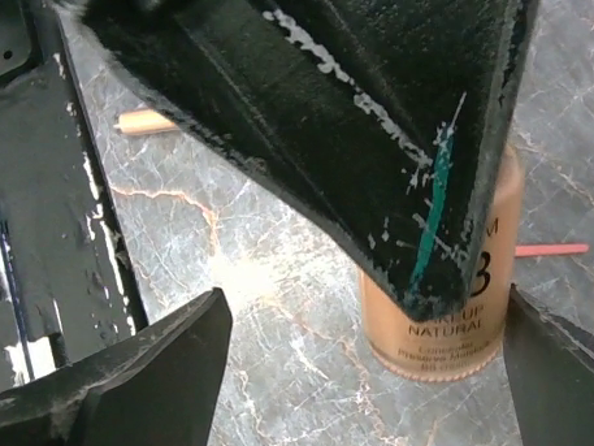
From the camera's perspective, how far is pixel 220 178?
30.7cm

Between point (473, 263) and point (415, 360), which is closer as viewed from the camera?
point (473, 263)

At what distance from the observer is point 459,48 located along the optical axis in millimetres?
72

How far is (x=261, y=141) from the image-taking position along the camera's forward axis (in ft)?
0.290

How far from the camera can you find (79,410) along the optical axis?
0.253 ft

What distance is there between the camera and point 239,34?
0.265 ft

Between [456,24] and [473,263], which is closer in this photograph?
[456,24]

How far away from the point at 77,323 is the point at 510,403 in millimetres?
223

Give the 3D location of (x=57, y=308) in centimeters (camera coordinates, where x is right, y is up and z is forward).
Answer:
(-12.6, -4.6, 31.6)

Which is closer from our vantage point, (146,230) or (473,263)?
(473,263)

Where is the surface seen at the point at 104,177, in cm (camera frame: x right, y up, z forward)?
(-10.6, 2.5, 33.0)

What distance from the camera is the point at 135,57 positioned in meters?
0.079

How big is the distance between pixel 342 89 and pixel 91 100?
11.66 inches

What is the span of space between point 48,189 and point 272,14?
0.964ft

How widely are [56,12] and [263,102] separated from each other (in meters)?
0.327

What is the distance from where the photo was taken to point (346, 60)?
3.02 inches

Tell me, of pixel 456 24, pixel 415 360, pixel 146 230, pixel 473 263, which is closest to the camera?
pixel 456 24

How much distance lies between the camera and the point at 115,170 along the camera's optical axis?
32.8cm

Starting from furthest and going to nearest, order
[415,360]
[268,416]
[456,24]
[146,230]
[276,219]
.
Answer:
[146,230] > [276,219] > [268,416] > [415,360] > [456,24]

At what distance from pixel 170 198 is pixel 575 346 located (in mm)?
250

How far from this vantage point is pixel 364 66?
77 millimetres

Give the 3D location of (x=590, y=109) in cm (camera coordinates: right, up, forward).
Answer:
(14.3, 5.5, 25.8)

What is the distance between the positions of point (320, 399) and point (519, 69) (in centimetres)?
22.0
